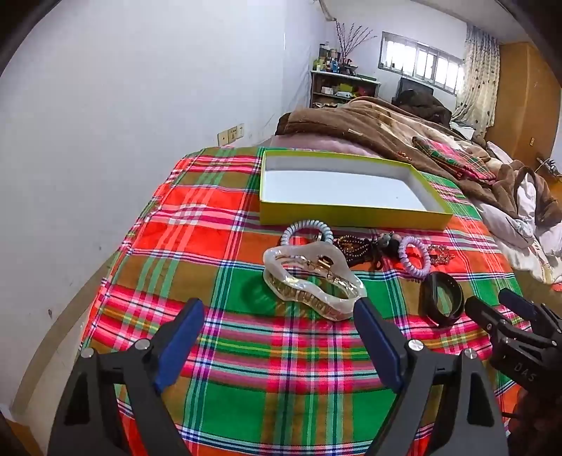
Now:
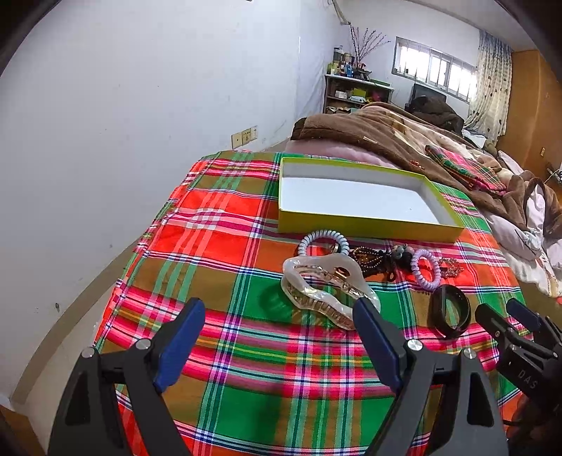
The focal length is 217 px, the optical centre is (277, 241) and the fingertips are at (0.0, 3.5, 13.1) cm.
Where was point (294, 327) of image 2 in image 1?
[277, 319]
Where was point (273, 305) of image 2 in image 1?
[257, 298]
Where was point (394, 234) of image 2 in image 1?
[380, 222]
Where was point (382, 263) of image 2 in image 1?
[368, 251]
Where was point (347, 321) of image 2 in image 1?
[333, 311]
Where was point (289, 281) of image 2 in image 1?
[270, 272]
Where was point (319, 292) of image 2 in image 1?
[301, 281]
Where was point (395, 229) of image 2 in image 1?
[381, 217]
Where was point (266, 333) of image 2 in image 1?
[249, 326]
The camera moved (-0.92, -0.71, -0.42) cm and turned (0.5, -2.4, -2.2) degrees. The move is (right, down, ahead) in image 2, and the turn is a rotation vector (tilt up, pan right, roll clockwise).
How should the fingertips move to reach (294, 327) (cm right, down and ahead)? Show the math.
In image 1: (277, 319)
Lens distortion: too large to triangulate
Depth ≈ 17.7 cm
Right of the camera ≈ 1.4 cm
Down from the camera ≈ 7.4 cm
From the fingertips = (right, down, depth) - fingertips = (1.4, 7.4, 17.7) - (0.0, 3.5, 13.1) = (1.4, 3.9, 4.6) cm
Between the fingers? no
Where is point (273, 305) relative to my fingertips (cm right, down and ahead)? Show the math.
In image 1: (257, 298)
Lens distortion: too large to triangulate
Depth ≈ 19.1 cm
Right of the camera ≈ -0.4 cm
Down from the camera ≈ 5.8 cm
From the fingertips = (right, down, depth) - fingertips = (-0.4, 5.8, 19.1) - (0.0, 3.5, 13.1) = (-0.4, 2.3, 6.0) cm
Between the fingers? no
